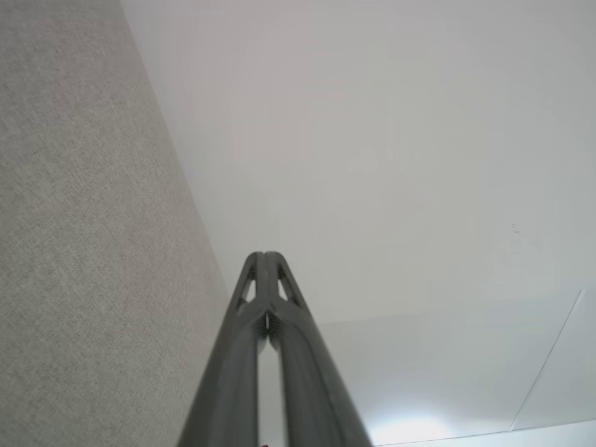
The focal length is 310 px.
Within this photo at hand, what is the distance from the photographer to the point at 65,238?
0.177 meters

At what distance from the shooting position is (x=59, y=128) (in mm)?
183

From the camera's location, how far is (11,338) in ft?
0.450

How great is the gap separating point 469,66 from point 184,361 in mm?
539

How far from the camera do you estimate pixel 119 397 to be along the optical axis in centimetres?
20.6

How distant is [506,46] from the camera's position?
0.437 meters

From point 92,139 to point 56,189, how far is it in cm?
5.9

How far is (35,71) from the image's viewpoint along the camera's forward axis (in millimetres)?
169

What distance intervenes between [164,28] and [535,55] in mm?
545

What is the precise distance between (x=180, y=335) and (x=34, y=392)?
0.534 feet

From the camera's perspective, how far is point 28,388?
143 mm

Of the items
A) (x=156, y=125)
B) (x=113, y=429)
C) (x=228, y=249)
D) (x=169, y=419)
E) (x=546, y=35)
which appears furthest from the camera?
(x=228, y=249)

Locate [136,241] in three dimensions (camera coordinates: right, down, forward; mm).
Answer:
(-139, 16, 252)

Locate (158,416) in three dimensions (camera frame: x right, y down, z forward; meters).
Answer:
(-0.118, 0.164, 0.249)

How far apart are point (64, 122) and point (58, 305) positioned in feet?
0.397

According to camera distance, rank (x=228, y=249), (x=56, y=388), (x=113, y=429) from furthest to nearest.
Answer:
(x=228, y=249), (x=113, y=429), (x=56, y=388)

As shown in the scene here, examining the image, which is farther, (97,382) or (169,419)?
(169,419)

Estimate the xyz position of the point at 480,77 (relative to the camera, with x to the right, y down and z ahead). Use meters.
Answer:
(0.265, -0.214, 0.462)

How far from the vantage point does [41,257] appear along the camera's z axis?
6.25 inches

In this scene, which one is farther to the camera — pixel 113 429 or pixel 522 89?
pixel 522 89

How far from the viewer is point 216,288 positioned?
0.450 meters

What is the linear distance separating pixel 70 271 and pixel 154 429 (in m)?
0.155

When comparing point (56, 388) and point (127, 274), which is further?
point (127, 274)
